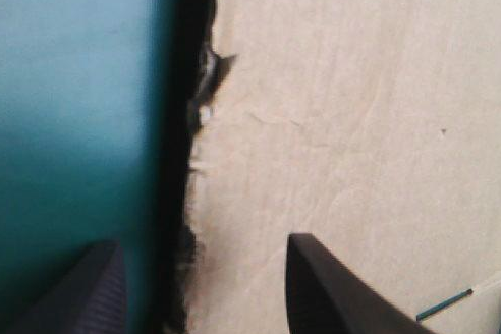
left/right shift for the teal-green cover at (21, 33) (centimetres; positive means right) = -3.2
